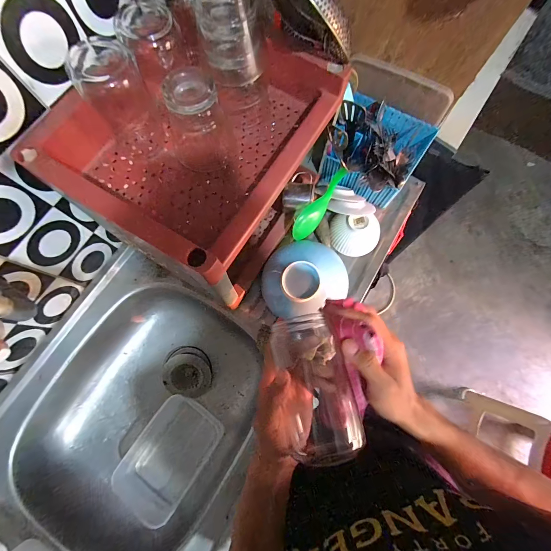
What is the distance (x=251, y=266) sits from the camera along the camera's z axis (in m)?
0.58

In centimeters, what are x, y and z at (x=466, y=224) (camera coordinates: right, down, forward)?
(97.9, -26.2, 142.3)

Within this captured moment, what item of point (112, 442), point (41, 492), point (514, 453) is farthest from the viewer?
point (514, 453)

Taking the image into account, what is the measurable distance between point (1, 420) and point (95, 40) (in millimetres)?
637

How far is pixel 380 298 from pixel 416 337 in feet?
0.81

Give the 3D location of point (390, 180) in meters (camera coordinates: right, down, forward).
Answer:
(0.216, -0.180, 0.524)

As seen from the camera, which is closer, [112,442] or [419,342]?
[112,442]

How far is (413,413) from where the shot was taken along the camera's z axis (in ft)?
0.93

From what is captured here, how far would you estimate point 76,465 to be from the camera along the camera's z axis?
1.876 feet

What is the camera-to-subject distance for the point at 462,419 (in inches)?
48.79

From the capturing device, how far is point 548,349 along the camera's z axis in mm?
1320

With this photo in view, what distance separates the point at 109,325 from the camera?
0.60 metres

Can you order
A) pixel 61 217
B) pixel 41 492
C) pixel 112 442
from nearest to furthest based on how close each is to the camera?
pixel 61 217, pixel 41 492, pixel 112 442

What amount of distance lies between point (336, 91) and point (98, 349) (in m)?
0.66

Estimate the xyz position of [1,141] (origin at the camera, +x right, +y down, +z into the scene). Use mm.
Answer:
(-323, -157, 327)

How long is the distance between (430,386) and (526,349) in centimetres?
49.7

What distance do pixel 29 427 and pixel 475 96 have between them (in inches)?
45.51

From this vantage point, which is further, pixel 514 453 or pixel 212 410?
pixel 514 453

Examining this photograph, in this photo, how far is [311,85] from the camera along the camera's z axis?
405mm

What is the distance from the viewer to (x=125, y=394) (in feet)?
2.08

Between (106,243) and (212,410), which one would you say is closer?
(106,243)

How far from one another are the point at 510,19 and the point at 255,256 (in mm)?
494

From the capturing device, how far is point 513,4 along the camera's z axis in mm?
337
